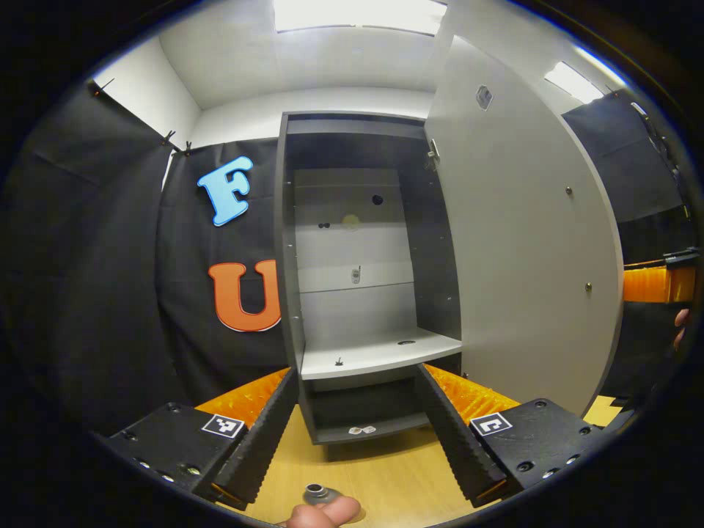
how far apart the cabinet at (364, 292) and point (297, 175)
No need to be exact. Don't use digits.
forty-seven centimetres
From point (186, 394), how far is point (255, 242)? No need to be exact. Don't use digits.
eighty centimetres
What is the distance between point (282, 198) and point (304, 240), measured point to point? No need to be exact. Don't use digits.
twenty-eight centimetres
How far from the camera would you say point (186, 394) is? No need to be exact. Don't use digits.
sixty-five centimetres
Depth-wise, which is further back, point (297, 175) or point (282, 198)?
point (297, 175)
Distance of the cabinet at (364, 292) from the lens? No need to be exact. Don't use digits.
sixty-seven centimetres
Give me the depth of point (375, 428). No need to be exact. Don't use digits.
thirty-nine centimetres
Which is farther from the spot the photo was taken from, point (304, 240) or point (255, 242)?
point (255, 242)
